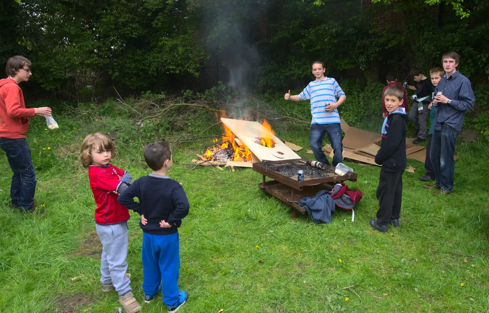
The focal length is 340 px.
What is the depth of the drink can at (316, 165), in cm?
512.1
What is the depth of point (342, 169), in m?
4.793
